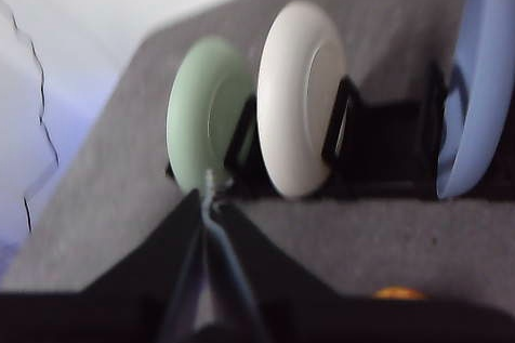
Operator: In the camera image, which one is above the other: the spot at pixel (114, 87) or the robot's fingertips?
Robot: the spot at pixel (114, 87)
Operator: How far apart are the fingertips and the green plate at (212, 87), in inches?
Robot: about 16.1 in
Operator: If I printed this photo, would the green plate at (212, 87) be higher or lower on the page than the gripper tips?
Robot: higher
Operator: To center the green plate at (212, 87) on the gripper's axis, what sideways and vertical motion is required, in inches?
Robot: right by 0.3 in; down by 4.0 in
